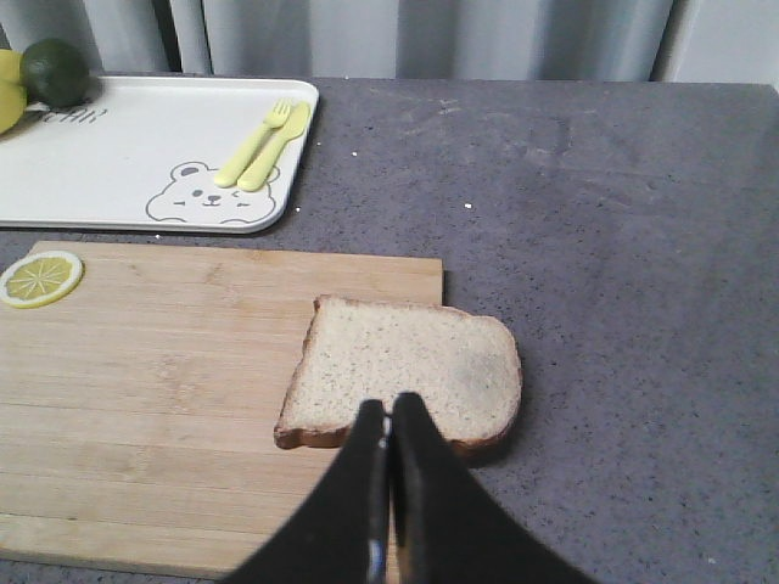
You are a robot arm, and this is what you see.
[INFO] the lemon slice at (x=44, y=276) observed depth (inches): 17.5
[INFO] remaining TCP advance to the wooden cutting board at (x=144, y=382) (inches): 9.2
[INFO] fingertips to the bread along approach axis (inches): 9.3
[INFO] the bread left or right of hand: left
